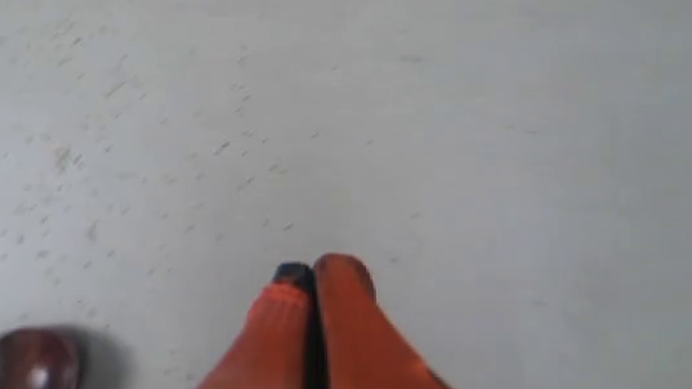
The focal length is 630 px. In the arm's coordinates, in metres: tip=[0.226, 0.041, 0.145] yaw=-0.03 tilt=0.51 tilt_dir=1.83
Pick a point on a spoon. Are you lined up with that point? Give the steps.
Spoon: at (22, 372)
Spot straight below the gripper: (363, 265)
Offset right in the picture ≈ -0.142 m
Offset up in the picture ≈ -0.046 m
Picture right, in the arm's axes = (cos(yaw), sin(yaw)) = (cos(-0.03), sin(-0.03)) = (1.000, -0.030)
Picture up, in the arm's axes = (-sin(yaw), cos(yaw)) = (0.030, 1.000)
Move = offset right × picture right + offset up × picture up = -0.142 × (1.000, -0.030) + (-0.046) × (0.030, 1.000) = (-0.143, -0.042) m
Target = tip + move = (0.226, 0.041) + (-0.143, -0.042) = (0.083, -0.001) m
Length of the move = √((-0.143)² + (-0.042)²) = 0.149 m
Lined up (within 0.02 m)? 0.149 ≥ 0.02, so no
